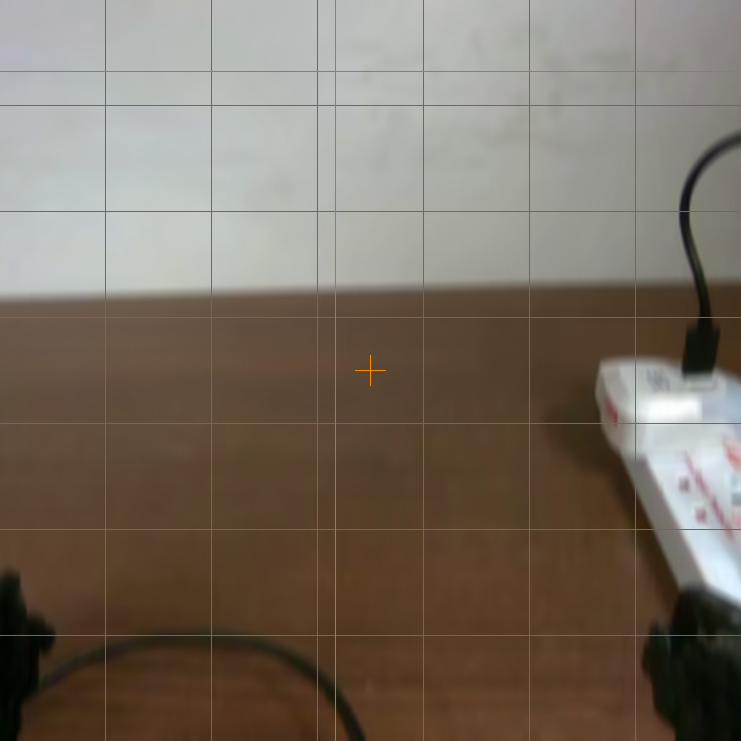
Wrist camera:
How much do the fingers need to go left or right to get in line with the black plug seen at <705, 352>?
right by 7.2 inches

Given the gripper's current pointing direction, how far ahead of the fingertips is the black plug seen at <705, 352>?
9.8 inches

